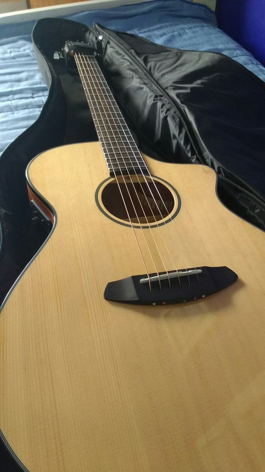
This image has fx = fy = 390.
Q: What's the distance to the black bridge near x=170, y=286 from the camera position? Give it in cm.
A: 44.3
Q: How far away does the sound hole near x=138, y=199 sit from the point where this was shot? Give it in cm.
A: 58.4
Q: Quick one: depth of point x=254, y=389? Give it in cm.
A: 38.5
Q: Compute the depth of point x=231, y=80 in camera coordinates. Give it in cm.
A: 68.8
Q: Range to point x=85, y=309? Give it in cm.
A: 41.9
